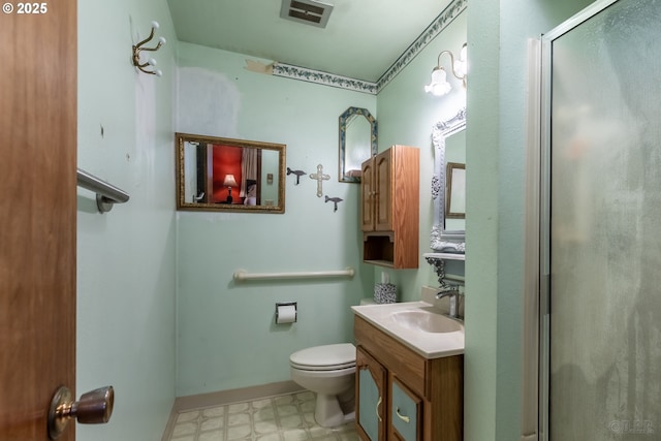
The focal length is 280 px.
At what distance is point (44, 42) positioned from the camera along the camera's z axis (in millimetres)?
360

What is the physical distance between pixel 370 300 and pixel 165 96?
199 cm

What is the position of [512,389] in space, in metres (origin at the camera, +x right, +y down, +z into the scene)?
(0.58, 0.54, 0.89)

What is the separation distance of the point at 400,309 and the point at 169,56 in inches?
80.7

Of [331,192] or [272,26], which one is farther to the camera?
[331,192]

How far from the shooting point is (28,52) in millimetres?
323

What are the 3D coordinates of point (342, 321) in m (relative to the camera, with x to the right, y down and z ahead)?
(0.10, 0.84, 2.33)

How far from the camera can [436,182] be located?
1.72 meters

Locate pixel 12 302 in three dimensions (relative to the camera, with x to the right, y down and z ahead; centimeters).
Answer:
(-34, 9, 30)

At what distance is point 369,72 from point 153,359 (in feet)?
7.94

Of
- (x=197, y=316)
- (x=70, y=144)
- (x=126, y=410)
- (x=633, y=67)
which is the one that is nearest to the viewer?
(x=70, y=144)

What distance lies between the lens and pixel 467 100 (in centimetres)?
102

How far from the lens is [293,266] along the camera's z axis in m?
2.21

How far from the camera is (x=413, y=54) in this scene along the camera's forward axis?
1920 millimetres

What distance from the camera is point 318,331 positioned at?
7.40 feet

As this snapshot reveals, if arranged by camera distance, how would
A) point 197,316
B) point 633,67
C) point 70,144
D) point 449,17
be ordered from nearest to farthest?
point 70,144, point 633,67, point 449,17, point 197,316

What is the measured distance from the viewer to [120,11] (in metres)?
0.93

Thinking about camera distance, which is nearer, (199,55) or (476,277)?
(476,277)

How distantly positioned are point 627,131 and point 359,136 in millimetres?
1817

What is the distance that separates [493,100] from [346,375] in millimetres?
1656

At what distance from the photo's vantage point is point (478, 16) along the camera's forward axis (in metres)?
0.97

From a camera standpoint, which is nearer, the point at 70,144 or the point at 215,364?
the point at 70,144

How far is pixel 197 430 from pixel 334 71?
108 inches
